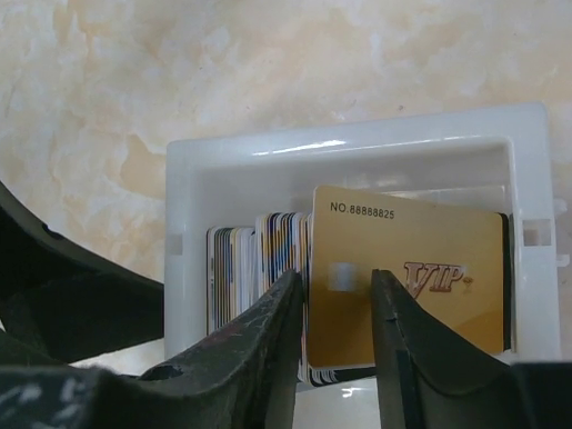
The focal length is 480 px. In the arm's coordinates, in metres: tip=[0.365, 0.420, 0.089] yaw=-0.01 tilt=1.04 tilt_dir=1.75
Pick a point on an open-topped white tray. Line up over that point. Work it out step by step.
Open-topped white tray: pixel (347, 153)
Where the gripper would land: (339, 278)
Gap right in the image ≈ 0.005 m
Gap up in the image ≈ 0.036 m
Image right, in the arm's axes = (cos(yaw), sin(yaw)) = (cos(-0.01), sin(-0.01)) = (1.000, -0.010)
Image up, in the arm's axes = (-sin(yaw), cos(yaw)) = (0.010, 1.000)
Move = gap right × image right + gap up × image up = 0.005 × (1.000, -0.010) + 0.036 × (0.010, 1.000) = (0.005, 0.036) m
Goal = tip + move = (0.365, 0.420) + (0.005, 0.036) = (0.370, 0.456) m
Length of the move = √(0.005² + 0.036²) = 0.036 m
Already lined up (within 0.02 m)? 0.036 ≥ 0.02, so no
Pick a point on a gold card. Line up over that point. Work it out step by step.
Gold card: pixel (435, 276)
Where the gripper would land: (339, 278)
Gap right in the image ≈ 0.028 m
Gap up in the image ≈ 0.001 m
Image right, in the arm's axes = (cos(yaw), sin(yaw)) = (cos(-0.01), sin(-0.01)) = (1.000, -0.010)
Image up, in the arm's axes = (-sin(yaw), cos(yaw)) = (0.010, 1.000)
Move = gap right × image right + gap up × image up = 0.028 × (1.000, -0.010) + 0.001 × (0.010, 1.000) = (0.028, 0.001) m
Goal = tip + move = (0.365, 0.420) + (0.028, 0.001) = (0.393, 0.421) m
Length of the move = √(0.028² + 0.001²) = 0.028 m
Already lined up (within 0.02 m)? 0.028 ≥ 0.02, so no
